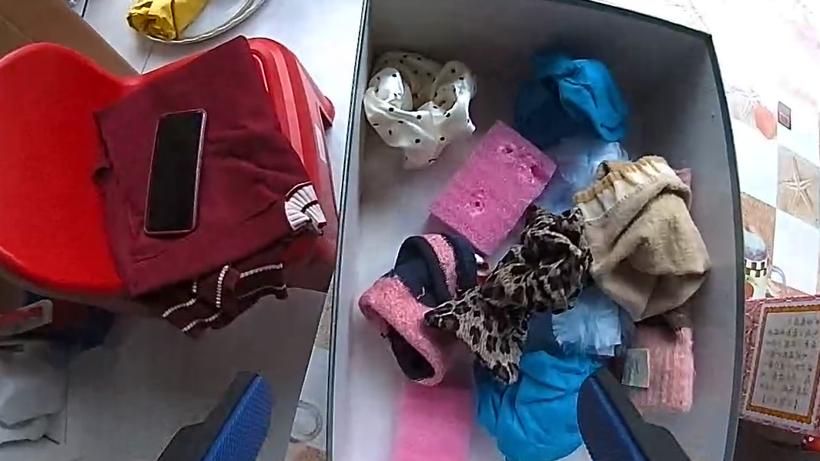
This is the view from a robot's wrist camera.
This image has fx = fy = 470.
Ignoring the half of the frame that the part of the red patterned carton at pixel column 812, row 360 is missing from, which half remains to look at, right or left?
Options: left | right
right
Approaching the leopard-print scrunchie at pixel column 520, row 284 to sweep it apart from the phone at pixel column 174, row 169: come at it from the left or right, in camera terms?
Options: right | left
left
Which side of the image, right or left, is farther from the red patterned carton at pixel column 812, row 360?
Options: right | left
left
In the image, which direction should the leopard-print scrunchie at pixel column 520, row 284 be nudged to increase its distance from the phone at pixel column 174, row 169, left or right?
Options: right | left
right
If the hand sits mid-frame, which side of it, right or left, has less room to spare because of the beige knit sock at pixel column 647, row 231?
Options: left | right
right
